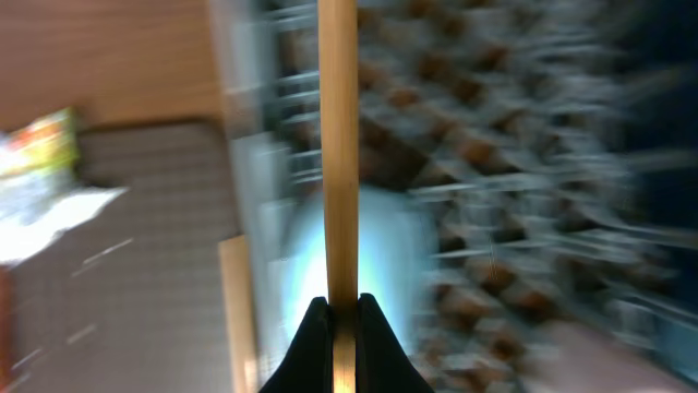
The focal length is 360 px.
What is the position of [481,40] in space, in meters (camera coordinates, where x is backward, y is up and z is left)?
(-0.300, 0.131, -0.116)

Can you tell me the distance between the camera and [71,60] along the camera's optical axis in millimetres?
338

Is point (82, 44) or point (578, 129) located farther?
point (82, 44)

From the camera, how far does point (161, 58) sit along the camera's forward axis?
33.2cm

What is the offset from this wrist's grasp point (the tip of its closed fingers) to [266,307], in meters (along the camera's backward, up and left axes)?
(-0.225, -0.067, 0.071)

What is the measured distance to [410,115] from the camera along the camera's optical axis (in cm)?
30.7

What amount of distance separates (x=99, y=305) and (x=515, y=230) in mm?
382

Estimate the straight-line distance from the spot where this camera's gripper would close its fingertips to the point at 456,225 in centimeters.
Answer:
22.4

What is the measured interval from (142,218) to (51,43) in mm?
194

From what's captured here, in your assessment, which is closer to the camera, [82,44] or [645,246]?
[645,246]

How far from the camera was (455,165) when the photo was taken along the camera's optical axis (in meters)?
0.301

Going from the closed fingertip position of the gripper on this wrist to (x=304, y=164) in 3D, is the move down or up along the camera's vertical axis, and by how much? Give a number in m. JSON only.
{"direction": "up", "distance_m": 0.061}

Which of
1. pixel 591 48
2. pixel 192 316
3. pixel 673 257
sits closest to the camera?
pixel 673 257

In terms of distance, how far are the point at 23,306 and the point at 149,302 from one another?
12.5cm

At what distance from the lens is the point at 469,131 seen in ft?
0.987

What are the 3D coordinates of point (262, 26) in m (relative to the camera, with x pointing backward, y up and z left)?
(-0.278, 0.132, 0.066)

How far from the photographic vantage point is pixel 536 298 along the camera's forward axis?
295mm

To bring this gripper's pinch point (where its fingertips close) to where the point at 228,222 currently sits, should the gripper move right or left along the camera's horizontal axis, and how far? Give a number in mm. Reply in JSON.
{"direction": "left", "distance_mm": 107}

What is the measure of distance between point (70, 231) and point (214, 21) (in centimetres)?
24.1

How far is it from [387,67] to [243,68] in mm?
130

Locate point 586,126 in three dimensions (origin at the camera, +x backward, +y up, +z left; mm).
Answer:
(-288, 56, -197)

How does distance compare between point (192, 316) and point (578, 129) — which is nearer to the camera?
point (578, 129)

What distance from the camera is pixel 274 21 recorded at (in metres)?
0.307

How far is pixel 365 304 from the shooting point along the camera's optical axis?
0.283 feet

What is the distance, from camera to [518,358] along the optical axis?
293 millimetres

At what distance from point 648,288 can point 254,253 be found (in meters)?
0.321

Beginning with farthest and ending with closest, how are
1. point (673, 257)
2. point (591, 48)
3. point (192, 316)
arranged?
point (192, 316) → point (591, 48) → point (673, 257)
